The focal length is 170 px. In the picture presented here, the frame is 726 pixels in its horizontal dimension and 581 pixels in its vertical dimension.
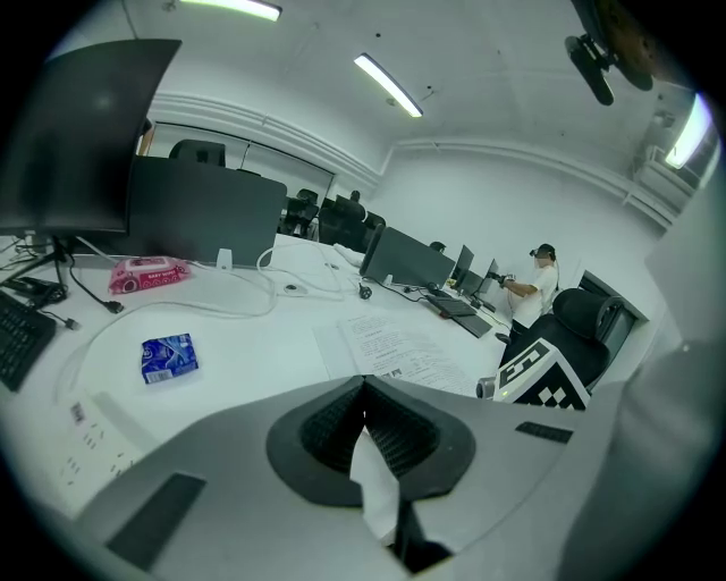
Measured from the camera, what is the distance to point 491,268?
1.435 m

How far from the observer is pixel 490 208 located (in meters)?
1.999

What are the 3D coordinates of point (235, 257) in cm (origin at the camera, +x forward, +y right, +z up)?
(39.5, -34.1, 9.6)

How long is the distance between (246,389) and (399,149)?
4.252 metres

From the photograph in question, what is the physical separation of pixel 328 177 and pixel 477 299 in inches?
140.66

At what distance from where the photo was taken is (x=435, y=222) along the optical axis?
8.641ft

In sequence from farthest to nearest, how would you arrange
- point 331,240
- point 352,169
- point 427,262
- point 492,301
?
point 352,169
point 492,301
point 331,240
point 427,262

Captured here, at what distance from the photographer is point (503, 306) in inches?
74.18

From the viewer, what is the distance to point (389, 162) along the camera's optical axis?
3361 mm

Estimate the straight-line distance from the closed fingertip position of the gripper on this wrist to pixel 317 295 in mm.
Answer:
384

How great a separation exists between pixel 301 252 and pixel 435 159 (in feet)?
11.026

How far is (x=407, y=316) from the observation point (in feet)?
1.928

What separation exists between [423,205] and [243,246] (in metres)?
3.123

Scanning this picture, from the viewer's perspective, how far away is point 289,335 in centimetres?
29.3

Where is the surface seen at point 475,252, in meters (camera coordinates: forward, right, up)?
(2.175, 1.634, 0.580)

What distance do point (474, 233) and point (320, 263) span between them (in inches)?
96.41

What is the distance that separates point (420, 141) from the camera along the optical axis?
245.5 centimetres

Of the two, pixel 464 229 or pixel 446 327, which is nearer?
pixel 446 327

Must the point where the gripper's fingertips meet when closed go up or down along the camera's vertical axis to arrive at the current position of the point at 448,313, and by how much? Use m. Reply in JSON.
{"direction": "down", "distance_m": 0.037}

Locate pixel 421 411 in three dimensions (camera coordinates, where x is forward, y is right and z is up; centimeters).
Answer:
(5.8, 2.3, -4.7)

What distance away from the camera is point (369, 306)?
21.05 inches

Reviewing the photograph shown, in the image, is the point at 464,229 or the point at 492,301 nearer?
the point at 492,301

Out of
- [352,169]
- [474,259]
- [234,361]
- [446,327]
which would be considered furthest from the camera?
[352,169]

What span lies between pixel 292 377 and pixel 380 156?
4082mm

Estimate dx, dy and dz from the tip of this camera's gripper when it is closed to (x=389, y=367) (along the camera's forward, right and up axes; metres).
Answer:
(0.192, 0.043, -0.085)

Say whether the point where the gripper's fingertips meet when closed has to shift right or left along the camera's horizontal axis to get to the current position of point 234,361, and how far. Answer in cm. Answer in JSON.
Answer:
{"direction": "left", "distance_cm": 18.7}

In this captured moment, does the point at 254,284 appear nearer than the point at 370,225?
Yes
